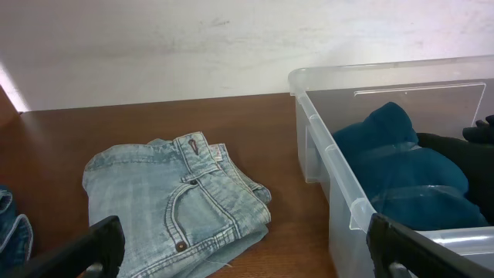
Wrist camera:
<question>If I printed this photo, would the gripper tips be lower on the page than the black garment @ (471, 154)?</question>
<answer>yes</answer>
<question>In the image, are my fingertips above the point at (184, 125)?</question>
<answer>no</answer>
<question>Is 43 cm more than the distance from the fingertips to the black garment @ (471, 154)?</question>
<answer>yes</answer>
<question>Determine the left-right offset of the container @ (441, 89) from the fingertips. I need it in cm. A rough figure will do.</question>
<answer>28 cm to the right</answer>
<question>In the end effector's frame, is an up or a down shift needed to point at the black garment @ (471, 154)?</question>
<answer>down</answer>
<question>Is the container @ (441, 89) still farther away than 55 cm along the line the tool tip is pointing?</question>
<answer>no</answer>
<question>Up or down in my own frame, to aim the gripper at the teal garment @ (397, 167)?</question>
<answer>down</answer>
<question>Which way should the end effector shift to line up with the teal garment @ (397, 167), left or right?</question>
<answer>right</answer>
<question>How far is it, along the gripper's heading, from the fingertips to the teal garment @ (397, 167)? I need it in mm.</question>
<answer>155 mm</answer>
